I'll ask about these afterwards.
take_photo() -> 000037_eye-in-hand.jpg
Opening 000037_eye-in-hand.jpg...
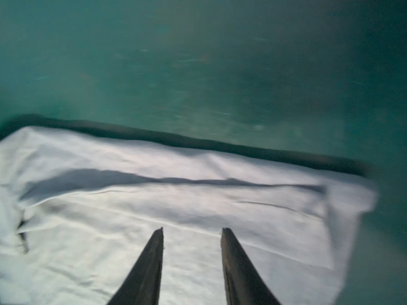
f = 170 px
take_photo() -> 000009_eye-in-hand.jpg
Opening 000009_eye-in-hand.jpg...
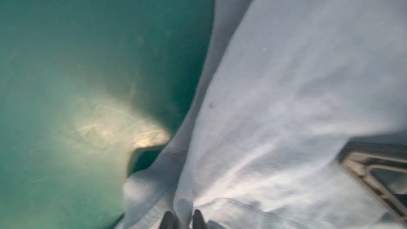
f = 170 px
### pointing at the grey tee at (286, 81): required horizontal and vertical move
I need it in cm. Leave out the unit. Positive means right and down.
5.7, -5.9

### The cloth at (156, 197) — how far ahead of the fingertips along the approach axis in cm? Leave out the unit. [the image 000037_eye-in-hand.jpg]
7.2

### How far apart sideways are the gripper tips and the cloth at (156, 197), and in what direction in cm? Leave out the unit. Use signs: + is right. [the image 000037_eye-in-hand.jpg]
-3.2

